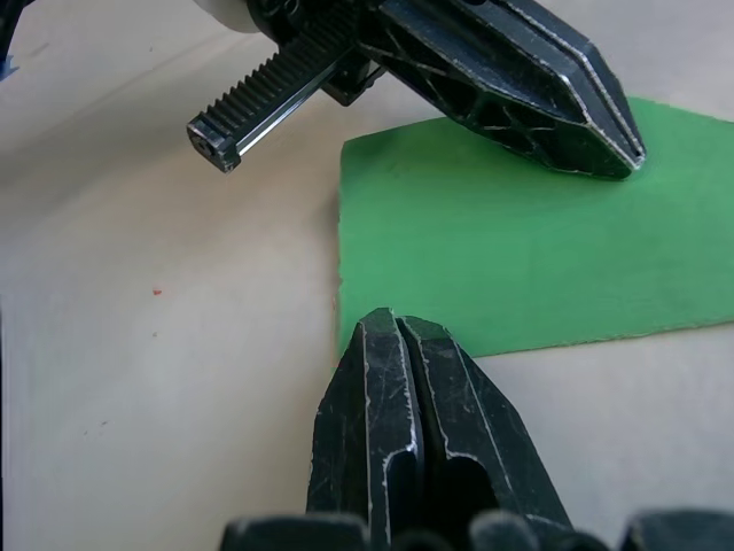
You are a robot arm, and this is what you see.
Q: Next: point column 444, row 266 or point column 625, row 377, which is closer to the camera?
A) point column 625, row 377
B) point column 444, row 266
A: A)
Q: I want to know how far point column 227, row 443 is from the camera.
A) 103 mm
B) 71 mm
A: A)
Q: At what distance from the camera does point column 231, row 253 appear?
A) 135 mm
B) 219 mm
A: A)
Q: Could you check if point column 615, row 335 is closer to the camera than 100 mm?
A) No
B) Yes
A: B)
